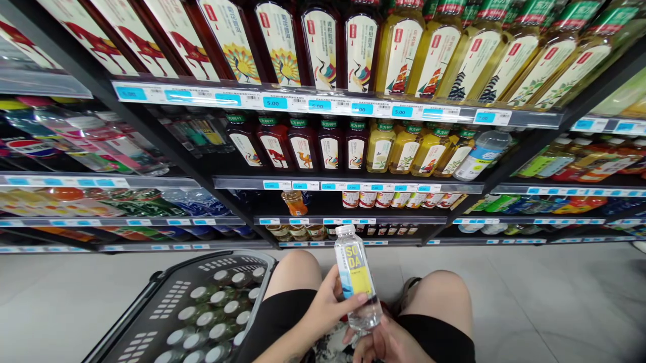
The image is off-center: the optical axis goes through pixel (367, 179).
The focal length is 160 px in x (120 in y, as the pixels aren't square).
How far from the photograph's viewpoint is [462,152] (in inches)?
18.80

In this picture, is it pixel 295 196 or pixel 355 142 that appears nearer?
pixel 355 142

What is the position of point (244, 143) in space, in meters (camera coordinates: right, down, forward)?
(-0.329, -0.128, 0.430)

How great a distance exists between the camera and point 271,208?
4.007 ft

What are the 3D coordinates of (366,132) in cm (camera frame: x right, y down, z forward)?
(-0.4, -17.6, 45.2)

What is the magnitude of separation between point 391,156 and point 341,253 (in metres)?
0.376

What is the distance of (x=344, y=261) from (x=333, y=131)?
0.398 metres

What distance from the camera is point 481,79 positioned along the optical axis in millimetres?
289

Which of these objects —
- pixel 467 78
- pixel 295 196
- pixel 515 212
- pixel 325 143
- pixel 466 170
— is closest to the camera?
pixel 467 78

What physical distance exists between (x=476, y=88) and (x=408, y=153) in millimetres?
234

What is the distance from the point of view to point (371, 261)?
973 mm

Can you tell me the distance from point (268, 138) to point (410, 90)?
1.211ft

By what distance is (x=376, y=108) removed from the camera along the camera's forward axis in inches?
12.24

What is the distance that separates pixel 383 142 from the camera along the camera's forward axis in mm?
453

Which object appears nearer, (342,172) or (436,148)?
(436,148)

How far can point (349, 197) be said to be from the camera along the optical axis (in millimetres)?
667

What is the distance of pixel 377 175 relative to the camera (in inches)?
22.85

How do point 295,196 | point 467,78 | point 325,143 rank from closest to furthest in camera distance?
point 467,78
point 325,143
point 295,196

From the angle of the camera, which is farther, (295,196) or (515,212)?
(515,212)

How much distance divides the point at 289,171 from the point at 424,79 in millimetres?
474

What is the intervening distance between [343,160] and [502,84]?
414mm

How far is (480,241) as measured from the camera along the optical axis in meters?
1.061

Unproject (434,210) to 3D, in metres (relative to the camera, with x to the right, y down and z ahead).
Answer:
(0.318, 0.195, 0.763)
